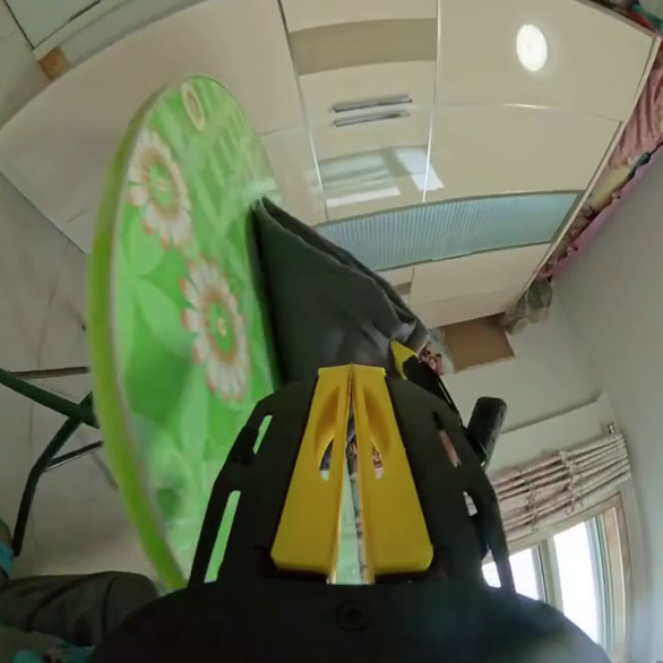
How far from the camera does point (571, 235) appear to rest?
1.85m

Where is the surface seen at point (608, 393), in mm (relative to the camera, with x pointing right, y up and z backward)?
(2613, -494, -2282)

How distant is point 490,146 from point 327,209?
729 millimetres

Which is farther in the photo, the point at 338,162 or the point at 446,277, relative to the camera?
the point at 446,277

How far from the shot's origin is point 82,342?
102.5 centimetres

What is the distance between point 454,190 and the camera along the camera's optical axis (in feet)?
4.29

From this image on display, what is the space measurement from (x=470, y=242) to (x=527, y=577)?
9.775 ft

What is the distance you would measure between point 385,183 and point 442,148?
272 mm

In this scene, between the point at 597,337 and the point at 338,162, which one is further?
the point at 597,337

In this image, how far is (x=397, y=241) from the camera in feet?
5.15

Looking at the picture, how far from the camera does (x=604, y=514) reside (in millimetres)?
1998

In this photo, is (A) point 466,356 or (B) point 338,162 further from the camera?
(A) point 466,356

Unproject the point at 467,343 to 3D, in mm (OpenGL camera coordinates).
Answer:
(1269, -90, -2812)

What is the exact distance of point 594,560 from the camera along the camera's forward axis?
190.1 cm

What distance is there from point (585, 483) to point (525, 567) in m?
1.01

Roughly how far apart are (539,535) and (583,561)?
95.1 cm

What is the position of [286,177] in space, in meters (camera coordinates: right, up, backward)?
(-0.164, 0.572, -1.109)

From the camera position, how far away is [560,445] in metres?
2.22

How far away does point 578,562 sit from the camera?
1949mm

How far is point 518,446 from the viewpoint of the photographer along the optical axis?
2.28 m

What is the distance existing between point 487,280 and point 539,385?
1290mm
